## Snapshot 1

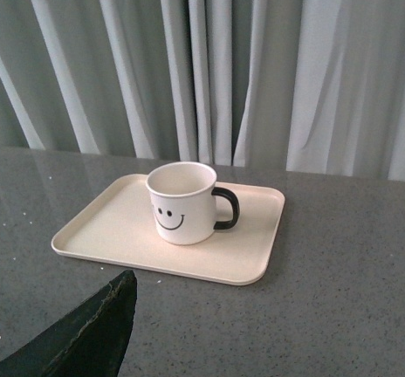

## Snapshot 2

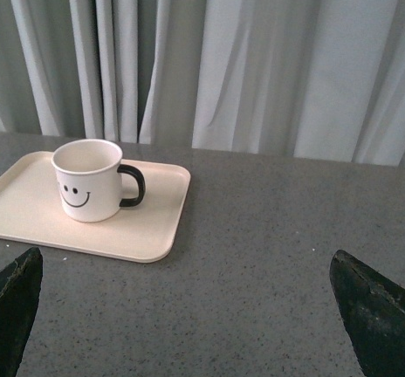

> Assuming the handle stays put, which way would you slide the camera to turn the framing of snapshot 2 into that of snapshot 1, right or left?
Left.
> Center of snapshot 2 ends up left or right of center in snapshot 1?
Right.
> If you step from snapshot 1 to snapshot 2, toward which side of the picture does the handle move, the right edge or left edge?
Left edge.
